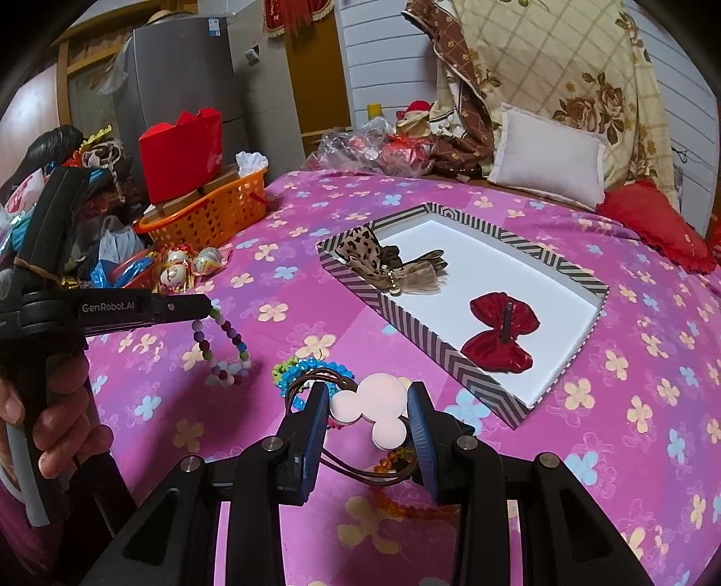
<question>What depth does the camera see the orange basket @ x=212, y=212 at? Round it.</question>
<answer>~0.48 m</answer>
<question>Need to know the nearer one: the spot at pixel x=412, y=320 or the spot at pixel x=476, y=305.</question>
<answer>the spot at pixel x=412, y=320</answer>
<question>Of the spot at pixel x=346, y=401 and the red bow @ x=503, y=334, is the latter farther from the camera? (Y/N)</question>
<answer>Y</answer>
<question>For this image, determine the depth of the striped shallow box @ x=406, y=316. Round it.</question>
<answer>~0.25 m</answer>
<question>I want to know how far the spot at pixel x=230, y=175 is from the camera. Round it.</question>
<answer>~0.49 m</answer>
